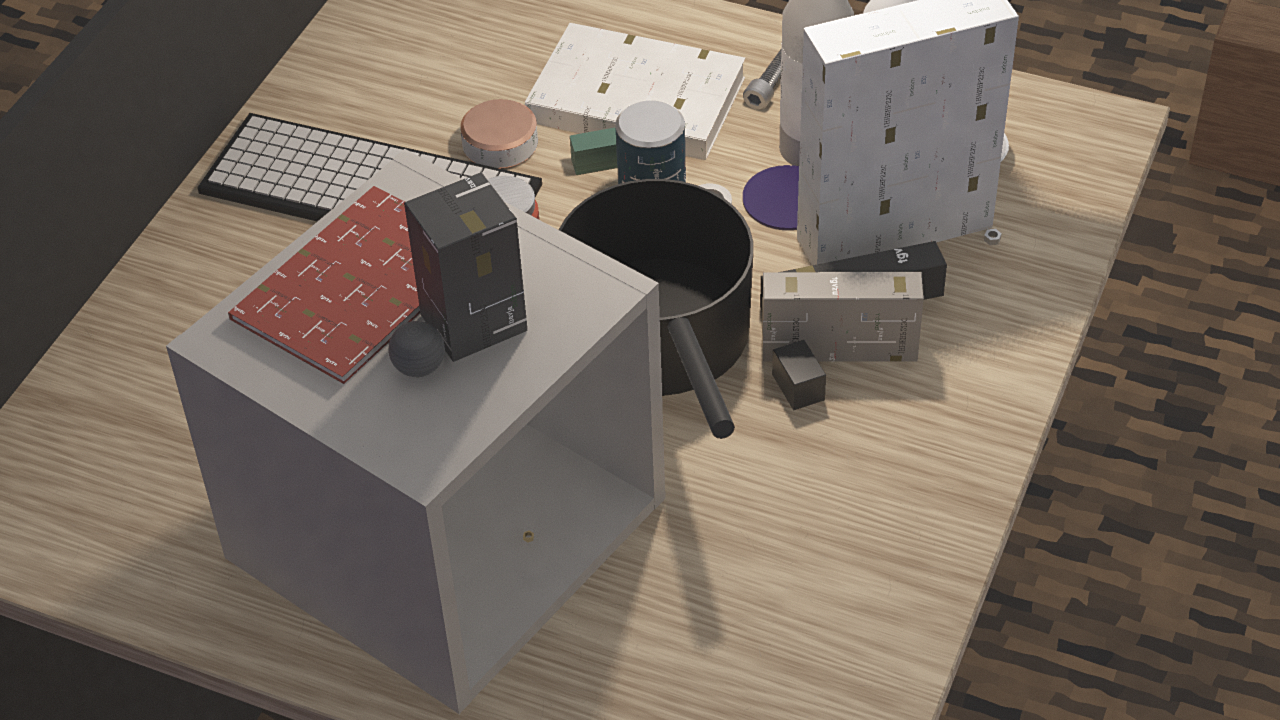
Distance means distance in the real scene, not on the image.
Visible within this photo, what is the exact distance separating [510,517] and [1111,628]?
130.7 cm

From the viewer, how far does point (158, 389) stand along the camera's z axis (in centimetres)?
224.9

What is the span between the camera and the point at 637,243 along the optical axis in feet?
7.642

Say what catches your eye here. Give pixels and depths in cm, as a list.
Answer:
- book (633,75): 251.1 cm
- box (467,265): 178.8 cm

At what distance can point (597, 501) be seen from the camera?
211.3cm

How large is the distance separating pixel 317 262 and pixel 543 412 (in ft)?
1.042

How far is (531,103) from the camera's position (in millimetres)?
2485

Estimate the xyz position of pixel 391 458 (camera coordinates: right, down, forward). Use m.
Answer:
(-0.202, 0.080, 1.789)

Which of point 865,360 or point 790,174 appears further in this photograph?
point 790,174

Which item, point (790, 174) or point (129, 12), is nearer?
point (129, 12)

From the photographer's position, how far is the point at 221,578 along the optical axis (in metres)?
2.085

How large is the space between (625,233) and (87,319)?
1.880 feet

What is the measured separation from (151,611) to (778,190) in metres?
0.820

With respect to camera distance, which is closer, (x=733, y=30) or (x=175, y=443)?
(x=175, y=443)

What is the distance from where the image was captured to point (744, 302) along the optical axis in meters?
2.202

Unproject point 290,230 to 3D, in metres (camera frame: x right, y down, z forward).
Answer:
(-0.380, -0.141, 2.400)

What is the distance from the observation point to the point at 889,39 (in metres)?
2.138

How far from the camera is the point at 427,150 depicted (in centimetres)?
248.0
